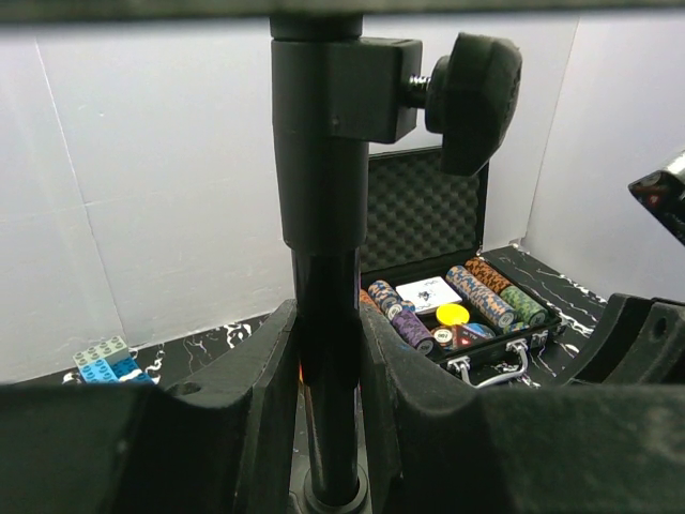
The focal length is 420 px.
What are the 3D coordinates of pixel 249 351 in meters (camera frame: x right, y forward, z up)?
(-0.019, 0.095, -0.021)

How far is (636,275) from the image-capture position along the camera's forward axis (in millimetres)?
684

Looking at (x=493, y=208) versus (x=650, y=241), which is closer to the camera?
(x=650, y=241)

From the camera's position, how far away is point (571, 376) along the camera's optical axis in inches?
6.57

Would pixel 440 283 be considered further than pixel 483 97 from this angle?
Yes

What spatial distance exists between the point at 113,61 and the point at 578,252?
0.80 metres

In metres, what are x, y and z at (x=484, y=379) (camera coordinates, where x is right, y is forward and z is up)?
(0.202, 0.565, -0.161)

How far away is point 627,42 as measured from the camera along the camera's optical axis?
622 millimetres

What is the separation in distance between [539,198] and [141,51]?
0.74 metres

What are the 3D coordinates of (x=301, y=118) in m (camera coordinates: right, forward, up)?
(-0.007, 0.088, 0.030)

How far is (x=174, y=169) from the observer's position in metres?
0.55

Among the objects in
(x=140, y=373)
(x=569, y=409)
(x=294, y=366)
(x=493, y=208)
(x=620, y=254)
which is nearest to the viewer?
(x=569, y=409)

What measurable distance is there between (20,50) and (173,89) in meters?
0.15

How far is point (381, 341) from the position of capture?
0.10 meters

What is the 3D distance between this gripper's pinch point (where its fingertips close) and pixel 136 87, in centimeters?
46.9

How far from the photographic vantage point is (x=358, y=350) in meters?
0.13

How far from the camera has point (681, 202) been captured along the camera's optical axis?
139mm

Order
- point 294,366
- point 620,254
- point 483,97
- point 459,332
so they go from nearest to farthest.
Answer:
point 483,97, point 294,366, point 459,332, point 620,254

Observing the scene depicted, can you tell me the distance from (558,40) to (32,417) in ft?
2.80

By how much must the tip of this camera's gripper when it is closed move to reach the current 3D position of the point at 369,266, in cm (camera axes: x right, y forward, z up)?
(6.2, 57.3, 0.9)

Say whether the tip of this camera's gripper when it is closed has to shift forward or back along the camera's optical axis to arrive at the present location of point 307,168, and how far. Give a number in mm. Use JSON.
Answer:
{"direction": "back", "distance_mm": 56}

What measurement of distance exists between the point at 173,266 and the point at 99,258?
0.318 feet

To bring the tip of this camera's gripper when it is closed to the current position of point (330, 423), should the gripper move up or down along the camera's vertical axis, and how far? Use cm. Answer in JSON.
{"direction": "down", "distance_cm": 3.5}

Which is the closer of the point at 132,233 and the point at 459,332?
the point at 132,233

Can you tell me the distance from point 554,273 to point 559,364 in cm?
25.2

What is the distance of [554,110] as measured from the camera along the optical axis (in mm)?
759

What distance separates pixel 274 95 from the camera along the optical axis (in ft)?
0.30
